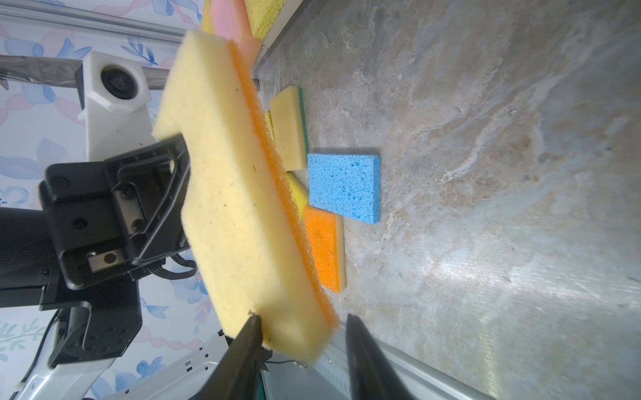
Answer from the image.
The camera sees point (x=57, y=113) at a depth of 547 mm.
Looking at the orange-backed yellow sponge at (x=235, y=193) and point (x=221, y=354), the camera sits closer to the orange-backed yellow sponge at (x=235, y=193).
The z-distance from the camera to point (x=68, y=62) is 292 mm.
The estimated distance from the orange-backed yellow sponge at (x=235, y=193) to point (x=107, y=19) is 837 mm.
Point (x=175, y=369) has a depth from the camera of 370 mm.
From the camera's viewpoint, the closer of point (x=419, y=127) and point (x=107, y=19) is point (x=419, y=127).
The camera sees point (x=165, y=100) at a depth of 103 mm.
